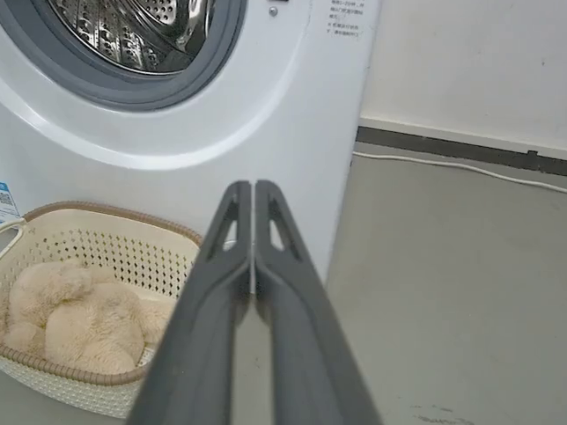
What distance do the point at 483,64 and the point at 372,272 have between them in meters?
0.493

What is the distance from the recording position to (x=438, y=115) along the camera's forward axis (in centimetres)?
99.2

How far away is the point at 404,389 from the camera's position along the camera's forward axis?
63.6cm

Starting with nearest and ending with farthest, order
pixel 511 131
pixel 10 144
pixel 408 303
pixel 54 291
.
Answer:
1. pixel 54 291
2. pixel 10 144
3. pixel 408 303
4. pixel 511 131

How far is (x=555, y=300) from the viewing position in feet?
2.517

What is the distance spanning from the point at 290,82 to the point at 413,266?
0.484 meters

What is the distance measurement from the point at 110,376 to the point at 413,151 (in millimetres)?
839

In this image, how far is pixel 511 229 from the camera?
2.926 feet

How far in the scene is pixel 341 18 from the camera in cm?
38.6

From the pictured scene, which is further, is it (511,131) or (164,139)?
(511,131)

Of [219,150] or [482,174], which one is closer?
[219,150]

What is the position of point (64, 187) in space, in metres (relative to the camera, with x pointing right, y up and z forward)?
(-0.333, 0.037, 0.630)

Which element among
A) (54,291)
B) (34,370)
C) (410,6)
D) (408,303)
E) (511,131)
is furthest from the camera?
(511,131)

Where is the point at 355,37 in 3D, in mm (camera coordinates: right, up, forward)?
(66, 162, 394)

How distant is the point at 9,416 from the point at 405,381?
1.738 feet

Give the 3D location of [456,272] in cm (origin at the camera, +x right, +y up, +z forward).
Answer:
(29.9, -10.1, 79.9)

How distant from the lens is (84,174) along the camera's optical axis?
0.602 metres

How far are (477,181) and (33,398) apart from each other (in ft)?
3.056

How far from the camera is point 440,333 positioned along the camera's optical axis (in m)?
0.707

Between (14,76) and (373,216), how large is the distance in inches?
26.61

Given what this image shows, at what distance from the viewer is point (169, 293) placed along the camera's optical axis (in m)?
0.677

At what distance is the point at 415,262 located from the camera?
81.1cm
